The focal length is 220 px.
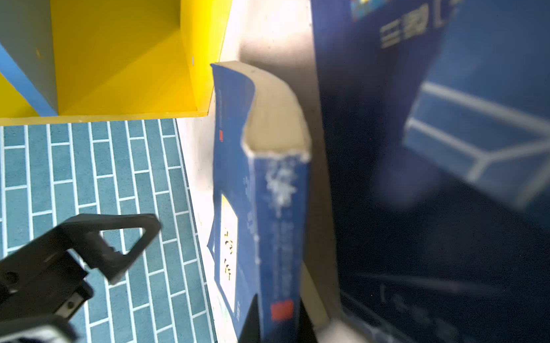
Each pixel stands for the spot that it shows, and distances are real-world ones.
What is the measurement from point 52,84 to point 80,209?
45.7 centimetres

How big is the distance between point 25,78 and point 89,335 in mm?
555

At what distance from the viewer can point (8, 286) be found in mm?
142

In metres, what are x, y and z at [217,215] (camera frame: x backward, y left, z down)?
(-0.190, 0.048, 0.035)

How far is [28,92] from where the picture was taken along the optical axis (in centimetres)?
17.2

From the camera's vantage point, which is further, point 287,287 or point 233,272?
point 233,272

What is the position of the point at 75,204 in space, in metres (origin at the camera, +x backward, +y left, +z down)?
(-0.530, 0.475, 0.074)

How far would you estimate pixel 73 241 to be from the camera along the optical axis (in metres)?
0.17

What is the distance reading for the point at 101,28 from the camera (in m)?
0.23

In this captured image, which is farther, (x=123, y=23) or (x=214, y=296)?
(x=214, y=296)

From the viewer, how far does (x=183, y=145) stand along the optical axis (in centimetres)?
57.5

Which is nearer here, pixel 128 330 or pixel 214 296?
pixel 214 296

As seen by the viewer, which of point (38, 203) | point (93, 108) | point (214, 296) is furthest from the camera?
point (38, 203)

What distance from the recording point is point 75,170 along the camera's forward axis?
0.55m

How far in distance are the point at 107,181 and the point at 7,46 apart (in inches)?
19.92

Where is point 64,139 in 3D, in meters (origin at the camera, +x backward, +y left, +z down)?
(-0.558, 0.524, -0.074)

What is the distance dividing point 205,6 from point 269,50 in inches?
3.66

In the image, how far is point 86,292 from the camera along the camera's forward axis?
17.6 cm

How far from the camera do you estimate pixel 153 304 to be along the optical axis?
0.54m

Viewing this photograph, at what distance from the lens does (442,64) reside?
0.04m

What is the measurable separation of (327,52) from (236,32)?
0.10 metres

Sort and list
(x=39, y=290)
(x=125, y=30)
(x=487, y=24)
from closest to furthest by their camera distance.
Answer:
1. (x=487, y=24)
2. (x=39, y=290)
3. (x=125, y=30)

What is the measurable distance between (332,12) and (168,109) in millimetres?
221
